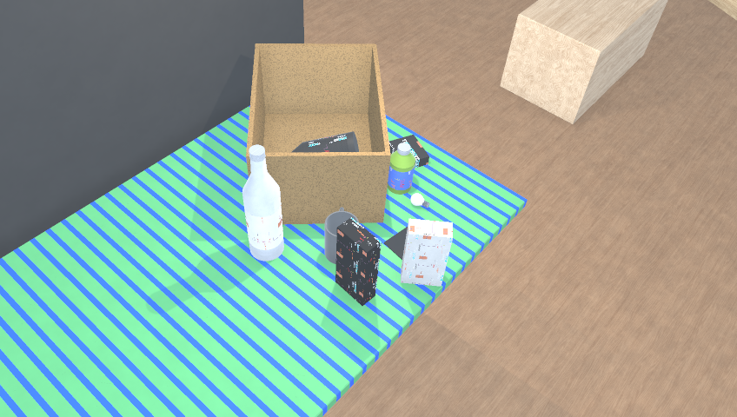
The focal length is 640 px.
Q1. Is the bottle at (262, 209) at less than 75 cm from the camera?
A1. no

Q2. What's the camera's distance to the box at (357, 261) (centimeters)?
A2. approx. 126 cm

Q3. How far does the bottle at (262, 209) sit from the box at (357, 261) (centimeters)?
A3. approx. 22 cm

Q4. Is the spot at (280, 149) more in the foreground than the spot at (33, 280)?
A4. no

Q5. Distance, the spot at (159, 327) to the spot at (33, 280) (centimeters)?
A5. approx. 30 cm

Q6. please estimate depth for the spot at (348, 192)
I need it in centimeters.
A6. approx. 142 cm

Q7. Measure how far the spot at (348, 192) and the spot at (234, 209) are from each other. I need it in centimeters.
A7. approx. 29 cm

Q8. Is it more than 100 cm from the camera to the spot at (156, 224)?
A8. yes

